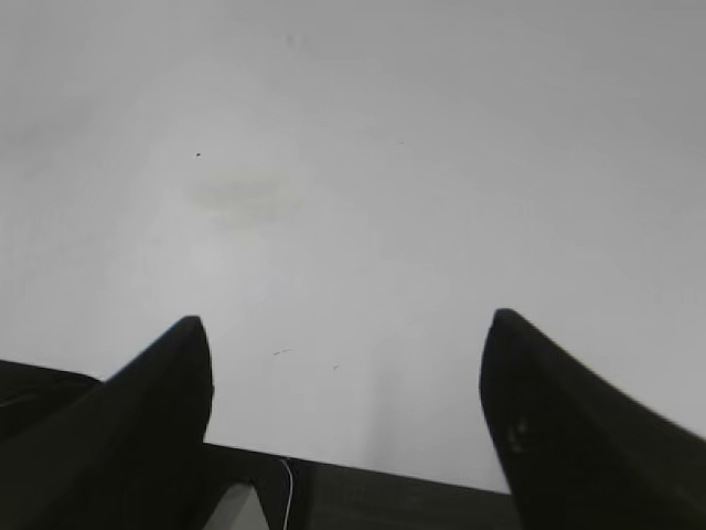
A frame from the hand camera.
distance camera the point at (510, 70)
Answer: 37.0cm
Along the viewing direction, how far away is the point at (532, 53)?
Answer: 37.4cm
Can you tell how far the point at (567, 511) is from the camera?
Answer: 8.2cm
Depth difference? the point at (546, 113) vs. the point at (426, 468).
Answer: 6.8cm
Next, the distance between the point at (510, 70) and the point at (546, 113).
Answer: 3.9cm
Depth of the point at (652, 370) from the viewer?
Answer: 30.9cm
